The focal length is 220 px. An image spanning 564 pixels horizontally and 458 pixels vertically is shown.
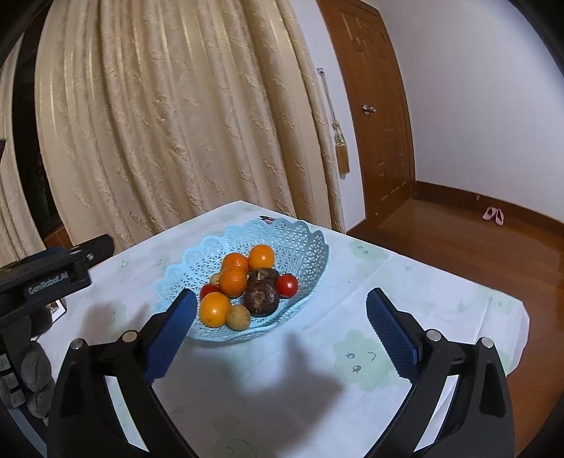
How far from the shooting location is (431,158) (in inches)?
69.21

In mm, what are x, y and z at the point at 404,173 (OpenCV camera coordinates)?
(1258, -570, 1865)

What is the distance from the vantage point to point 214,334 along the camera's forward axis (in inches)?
7.91

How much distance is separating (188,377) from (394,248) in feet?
5.28

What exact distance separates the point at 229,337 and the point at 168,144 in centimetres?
71.4

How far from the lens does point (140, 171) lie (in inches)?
22.84

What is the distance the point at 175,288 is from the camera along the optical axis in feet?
0.84

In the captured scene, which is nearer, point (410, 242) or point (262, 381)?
point (262, 381)

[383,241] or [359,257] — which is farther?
[383,241]

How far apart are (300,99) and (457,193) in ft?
6.34

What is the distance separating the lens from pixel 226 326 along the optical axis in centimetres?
22.2

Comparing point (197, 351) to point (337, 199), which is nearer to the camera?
point (197, 351)

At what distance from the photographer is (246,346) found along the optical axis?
202 mm

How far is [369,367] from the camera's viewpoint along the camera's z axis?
147mm

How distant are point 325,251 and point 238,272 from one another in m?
0.11

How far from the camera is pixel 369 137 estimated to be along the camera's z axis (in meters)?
1.41

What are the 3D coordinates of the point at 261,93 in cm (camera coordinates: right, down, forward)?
(-7.3, -56.1, 75.8)
